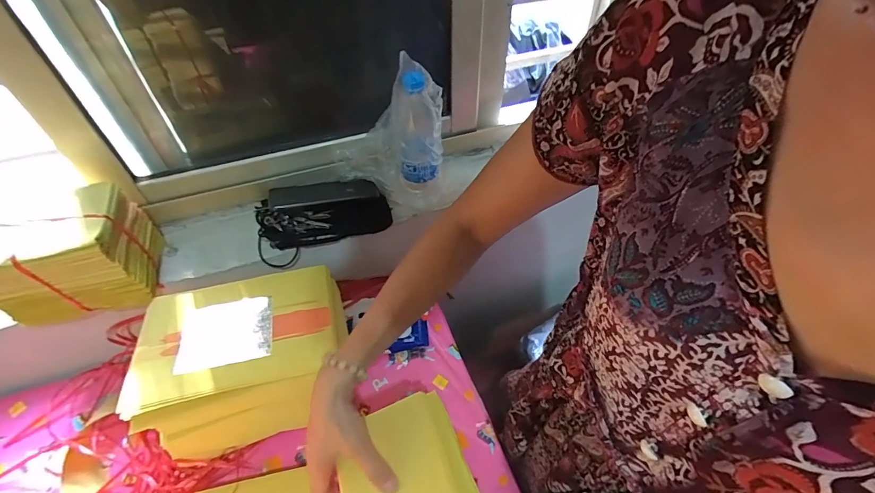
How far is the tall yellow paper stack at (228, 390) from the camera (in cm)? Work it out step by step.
Opposite edges: (138, 334), (347, 333)
True span ≈ 28.7 cm
Apparent span = √((347 - 138)² + (334 - 333)²) = 209 px
Focal length ≈ 400 px
Distance from the camera = focal length · true span / apparent span = 400 · 28.7 / 209 = 54.9 cm
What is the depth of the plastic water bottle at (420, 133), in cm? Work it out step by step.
Opposite edges: (420, 69), (420, 184)
True span ≈ 17.3 cm
Apparent span = 184 - 69 = 115 px
Distance from the camera = focal length · true span / apparent span = 400 · 17.3 / 115 = 60.2 cm
